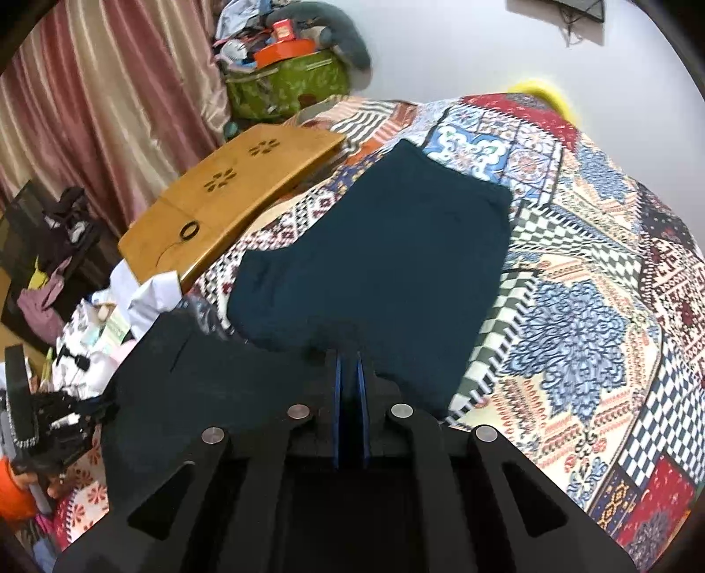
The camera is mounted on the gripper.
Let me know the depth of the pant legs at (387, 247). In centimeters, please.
27.1cm
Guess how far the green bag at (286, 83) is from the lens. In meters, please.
0.928m
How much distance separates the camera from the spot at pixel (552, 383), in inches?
5.2in
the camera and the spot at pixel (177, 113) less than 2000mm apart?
Yes
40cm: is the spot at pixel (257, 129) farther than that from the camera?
Yes
